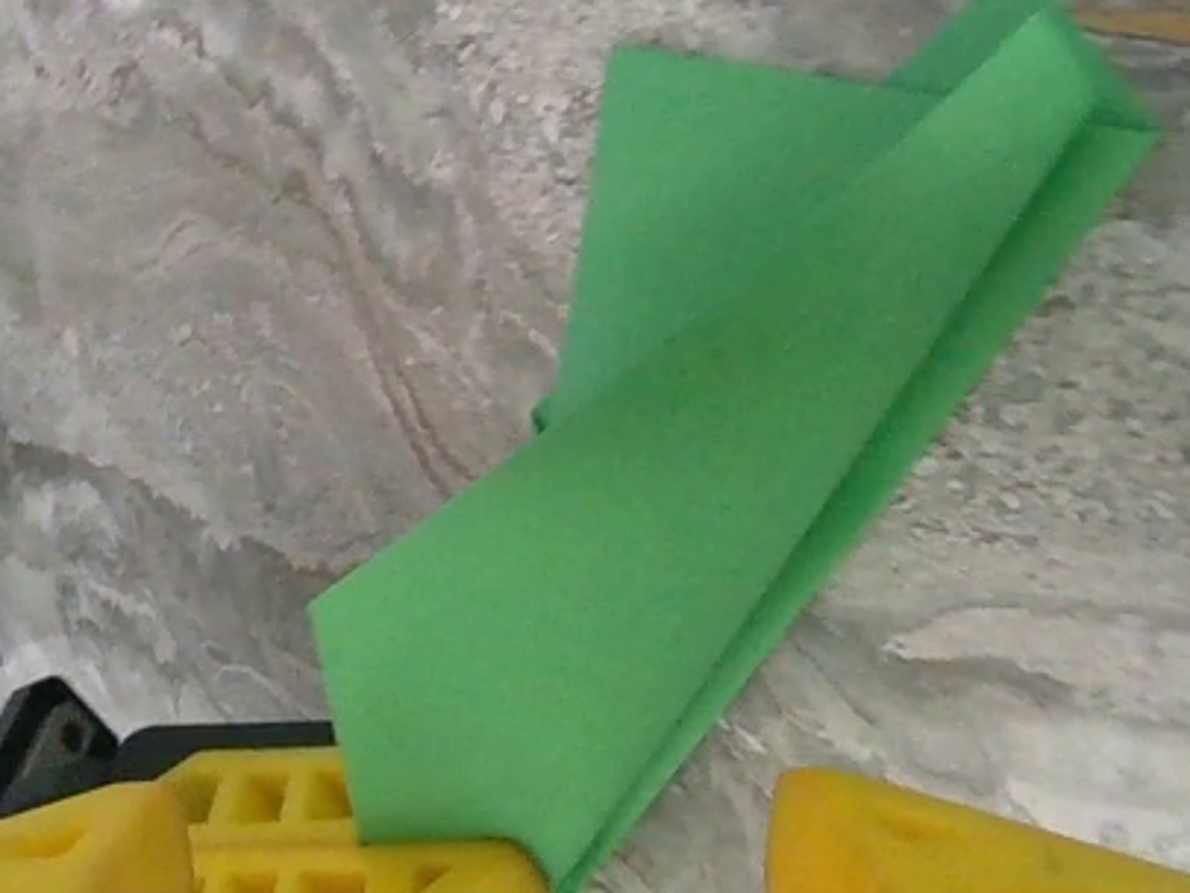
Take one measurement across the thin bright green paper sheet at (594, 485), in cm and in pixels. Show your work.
Real span ~ 12.3 cm
Edges: (355, 803), (932, 38)
Span in the image = sqrt((932 - 355)**2 + (803 - 38)**2) = 958 px
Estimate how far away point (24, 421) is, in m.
0.406
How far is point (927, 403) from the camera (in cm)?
12.6
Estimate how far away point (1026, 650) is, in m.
0.127
